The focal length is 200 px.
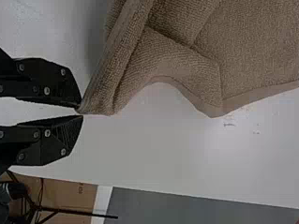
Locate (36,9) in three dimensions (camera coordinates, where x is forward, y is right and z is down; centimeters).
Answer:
(18.7, -10.5, -9.5)

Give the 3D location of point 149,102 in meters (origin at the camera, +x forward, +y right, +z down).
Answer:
(0.244, 0.000, -0.011)

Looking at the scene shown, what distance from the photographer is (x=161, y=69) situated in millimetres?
193

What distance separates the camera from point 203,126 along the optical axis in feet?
0.89

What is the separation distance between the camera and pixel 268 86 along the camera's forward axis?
9.99 inches

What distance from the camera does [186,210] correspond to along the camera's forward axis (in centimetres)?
156.4

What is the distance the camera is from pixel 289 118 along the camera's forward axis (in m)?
0.28

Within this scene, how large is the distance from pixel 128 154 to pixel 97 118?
6.8 centimetres

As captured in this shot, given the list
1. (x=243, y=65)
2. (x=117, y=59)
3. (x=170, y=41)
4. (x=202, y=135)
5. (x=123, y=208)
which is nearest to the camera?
(x=117, y=59)

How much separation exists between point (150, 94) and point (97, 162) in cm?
11.9

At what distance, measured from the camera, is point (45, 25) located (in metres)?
0.19

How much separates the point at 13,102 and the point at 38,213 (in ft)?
4.31

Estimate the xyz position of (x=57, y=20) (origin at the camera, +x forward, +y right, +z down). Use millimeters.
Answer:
(194, -88, -87)

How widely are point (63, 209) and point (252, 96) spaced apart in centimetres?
137.3

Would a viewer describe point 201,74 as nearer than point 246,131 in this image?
Yes

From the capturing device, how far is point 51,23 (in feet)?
0.64

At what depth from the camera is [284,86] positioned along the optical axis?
25.4 centimetres

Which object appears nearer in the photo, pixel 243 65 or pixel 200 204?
pixel 243 65

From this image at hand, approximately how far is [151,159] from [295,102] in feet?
0.70

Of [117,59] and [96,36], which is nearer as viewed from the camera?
[117,59]

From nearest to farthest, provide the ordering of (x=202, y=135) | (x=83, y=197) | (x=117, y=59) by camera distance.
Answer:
1. (x=117, y=59)
2. (x=202, y=135)
3. (x=83, y=197)

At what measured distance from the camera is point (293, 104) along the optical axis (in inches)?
10.81

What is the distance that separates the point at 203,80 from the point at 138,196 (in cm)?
135.6
